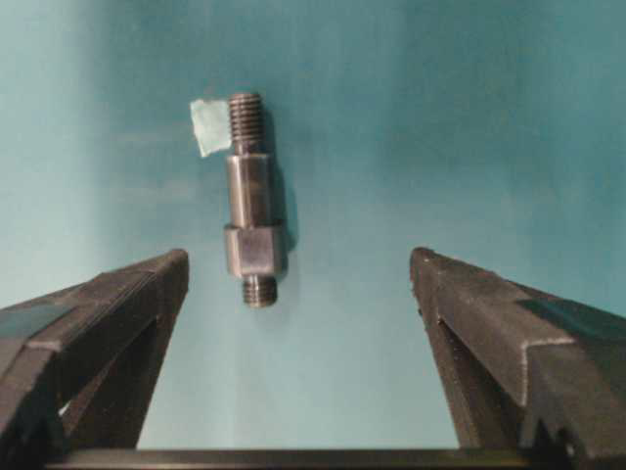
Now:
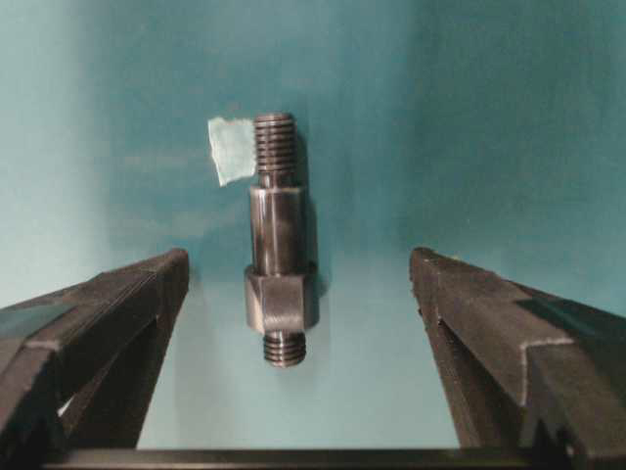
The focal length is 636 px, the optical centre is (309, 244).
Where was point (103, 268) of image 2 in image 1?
[106, 228]
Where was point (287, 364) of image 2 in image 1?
[262, 305]
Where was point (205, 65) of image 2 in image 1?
[186, 56]
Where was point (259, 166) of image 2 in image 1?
[233, 137]
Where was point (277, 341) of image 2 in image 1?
[253, 284]
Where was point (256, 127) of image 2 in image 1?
[230, 105]
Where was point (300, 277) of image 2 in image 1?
[269, 229]
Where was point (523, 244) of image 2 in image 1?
[457, 199]
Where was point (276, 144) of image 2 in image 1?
[246, 118]
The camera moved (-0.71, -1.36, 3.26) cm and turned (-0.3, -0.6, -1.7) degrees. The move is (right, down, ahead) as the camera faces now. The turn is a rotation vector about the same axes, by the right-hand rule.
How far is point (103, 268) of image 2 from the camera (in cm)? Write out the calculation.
Match in image 1: (106, 228)
Lens distortion: small
With the camera's turn undone = (106, 228) rotated by (0.3, 0.6, 1.7) degrees = (114, 219)
Parallax in y = 219 - 268 = -49 px
Pixels from centre = 219 - 244 = -25 px
Depth = (focal length · move down - pixels from centre · move ahead) / parallax = (636 · (-1.36) - (-25) · 3.26) / (-49) = (-864.96 - (-81.5)) / (-49) = -783.46 / (-49) = 16.0 cm
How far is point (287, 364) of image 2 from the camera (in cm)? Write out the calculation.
Match in image 1: (262, 305)
Lens distortion: small
With the camera's turn undone = (262, 305) rotated by (0.3, 0.6, 1.7) degrees = (267, 300)
Parallax in y = 300 - 364 = -64 px
Pixels from centre = 300 - 244 = 56 px
Depth = (focal length · move down - pixels from centre · move ahead) / parallax = (636 · (-1.36) - 56 · 3.26) / (-64) = (-864.96 - 182.56) / (-64) = -1047.52 / (-64) = 16.4 cm
